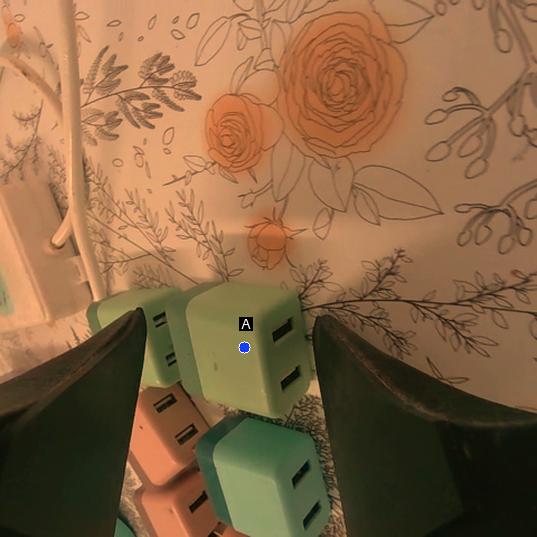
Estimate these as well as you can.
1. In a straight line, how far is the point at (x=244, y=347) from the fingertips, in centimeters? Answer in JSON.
{"estimate_cm": 1.1}
